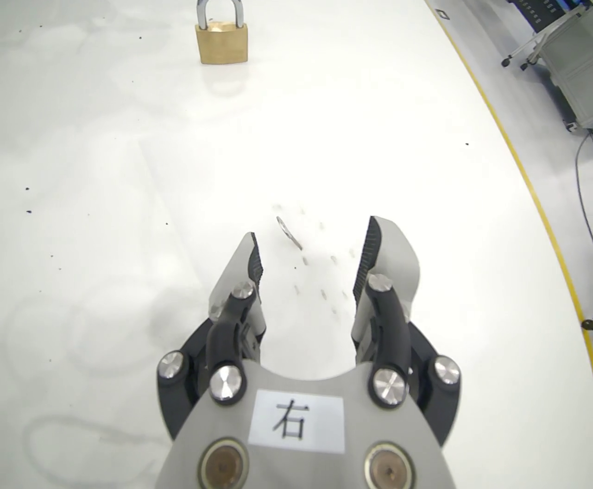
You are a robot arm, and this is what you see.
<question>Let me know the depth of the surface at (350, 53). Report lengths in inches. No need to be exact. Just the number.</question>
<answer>10</answer>
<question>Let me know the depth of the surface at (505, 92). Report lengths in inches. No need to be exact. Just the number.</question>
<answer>63</answer>
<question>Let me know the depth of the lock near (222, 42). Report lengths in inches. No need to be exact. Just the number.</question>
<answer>8</answer>
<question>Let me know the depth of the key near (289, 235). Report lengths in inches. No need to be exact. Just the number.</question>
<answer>7</answer>
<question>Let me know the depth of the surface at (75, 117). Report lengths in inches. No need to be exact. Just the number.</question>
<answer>7</answer>
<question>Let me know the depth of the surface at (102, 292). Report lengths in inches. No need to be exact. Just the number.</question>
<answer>6</answer>
